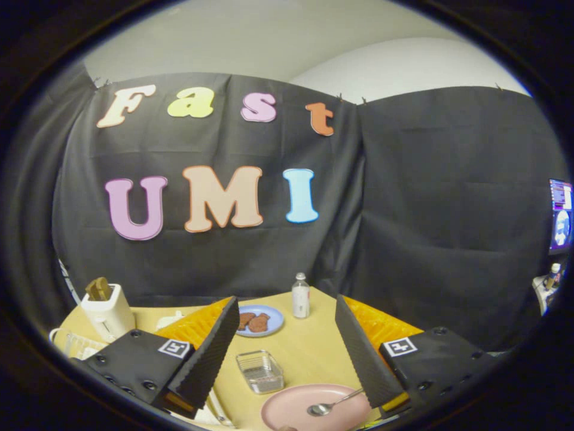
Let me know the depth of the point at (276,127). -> ~99.2 centimetres.
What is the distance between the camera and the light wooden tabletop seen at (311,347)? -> ~45.4 centimetres.
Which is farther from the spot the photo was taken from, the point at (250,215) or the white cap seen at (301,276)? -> The point at (250,215).
